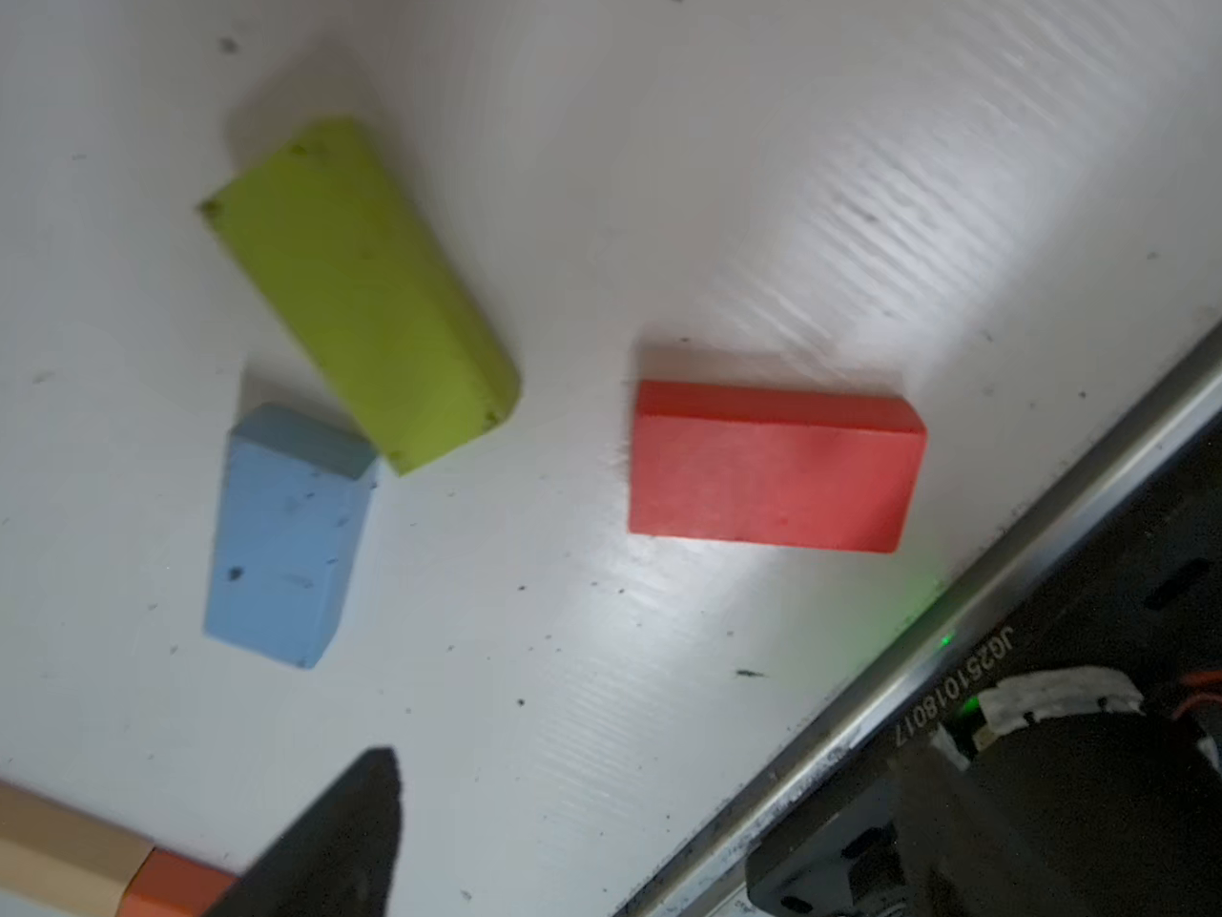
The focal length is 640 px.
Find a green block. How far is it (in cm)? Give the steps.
Pixel: (313, 218)
Endpoints: (303, 347), (439, 250)
Apparent size = sqrt((439 - 303)^2 + (347 - 250)^2) = 167 px
Physical size ≈ 3.3 cm
Depth = focal length * physical size / apparent size = 640 * 3.3 / 167 = 12.6 cm
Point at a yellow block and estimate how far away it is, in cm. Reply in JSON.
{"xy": [13, 843], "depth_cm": 21.0}
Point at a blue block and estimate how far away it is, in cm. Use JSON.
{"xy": [300, 468], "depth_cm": 14.3}
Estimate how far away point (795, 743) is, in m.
0.190
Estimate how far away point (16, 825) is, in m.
0.213
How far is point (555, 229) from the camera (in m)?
0.135
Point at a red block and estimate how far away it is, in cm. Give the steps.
Pixel: (790, 468)
Endpoints: (631, 457), (916, 477)
Apparent size = sqrt((916 - 631)^2 + (477 - 457)^2) = 286 px
Physical size ≈ 6.2 cm
Depth = focal length * physical size / apparent size = 640 * 6.2 / 286 = 13.9 cm
